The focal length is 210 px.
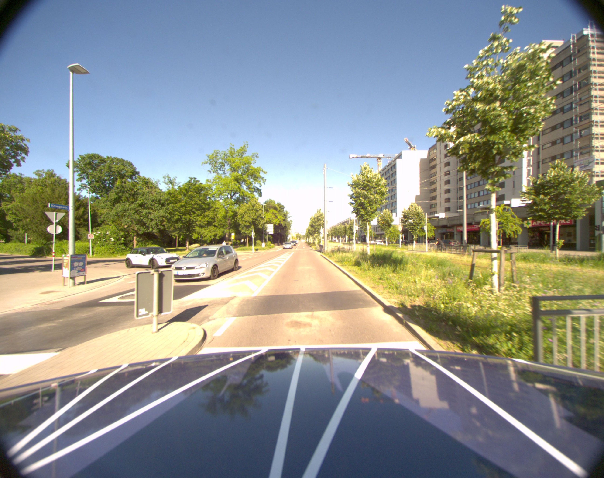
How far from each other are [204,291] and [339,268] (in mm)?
6403

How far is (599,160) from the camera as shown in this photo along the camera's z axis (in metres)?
33.9

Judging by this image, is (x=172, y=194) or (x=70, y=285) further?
(x=172, y=194)

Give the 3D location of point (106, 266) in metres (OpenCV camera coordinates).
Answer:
(-15.54, 1.98, 16.79)

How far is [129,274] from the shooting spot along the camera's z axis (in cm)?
1252

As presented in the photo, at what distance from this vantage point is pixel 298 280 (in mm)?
8751

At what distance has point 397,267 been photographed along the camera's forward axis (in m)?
9.01

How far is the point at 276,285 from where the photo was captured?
7.99m

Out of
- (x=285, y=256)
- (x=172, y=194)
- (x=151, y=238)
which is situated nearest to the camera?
(x=285, y=256)

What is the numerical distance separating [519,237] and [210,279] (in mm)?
46875

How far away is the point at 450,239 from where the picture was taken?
59.2m

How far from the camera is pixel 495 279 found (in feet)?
15.7

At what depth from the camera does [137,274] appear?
1237 cm

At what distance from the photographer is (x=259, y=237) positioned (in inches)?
1816

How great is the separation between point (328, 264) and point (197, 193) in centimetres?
2833

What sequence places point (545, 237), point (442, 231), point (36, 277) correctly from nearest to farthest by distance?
point (36, 277) < point (545, 237) < point (442, 231)

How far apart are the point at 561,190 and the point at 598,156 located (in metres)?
39.4

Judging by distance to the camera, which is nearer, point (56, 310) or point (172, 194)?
point (56, 310)

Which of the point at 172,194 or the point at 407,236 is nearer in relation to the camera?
the point at 172,194

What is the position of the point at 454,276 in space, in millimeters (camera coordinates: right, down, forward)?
(4797, 1107, 6743)

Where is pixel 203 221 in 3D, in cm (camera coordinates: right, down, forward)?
(-1467, -296, 3107)

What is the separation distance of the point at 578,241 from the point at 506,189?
78.2ft

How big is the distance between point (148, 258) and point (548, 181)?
25.9 metres
